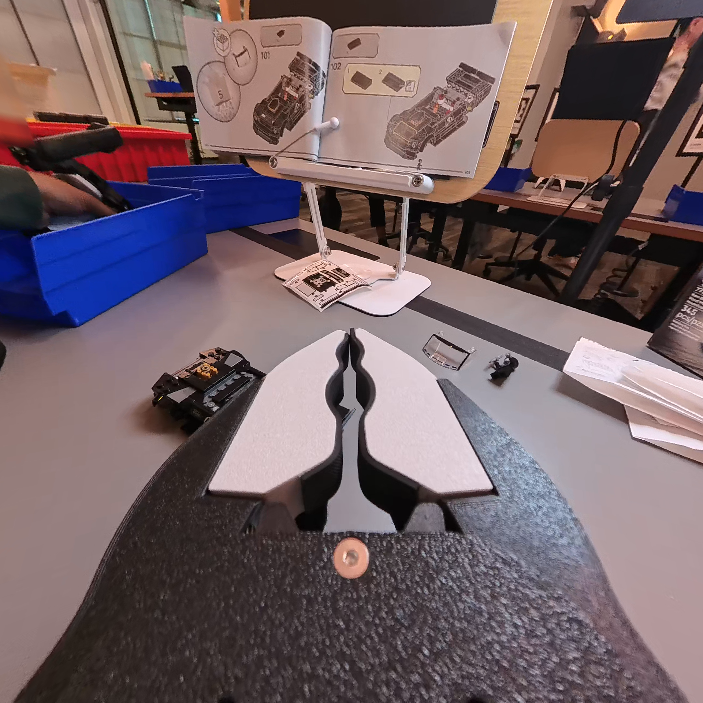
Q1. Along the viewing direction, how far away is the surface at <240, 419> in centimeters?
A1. 8.2cm

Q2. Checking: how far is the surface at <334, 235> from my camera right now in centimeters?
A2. 68.4cm

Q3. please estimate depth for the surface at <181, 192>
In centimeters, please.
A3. 49.5cm

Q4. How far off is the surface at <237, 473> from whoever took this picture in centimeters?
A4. 6.7cm

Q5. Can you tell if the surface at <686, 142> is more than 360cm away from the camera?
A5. No

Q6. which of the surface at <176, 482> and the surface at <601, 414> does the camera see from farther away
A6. The surface at <601, 414>

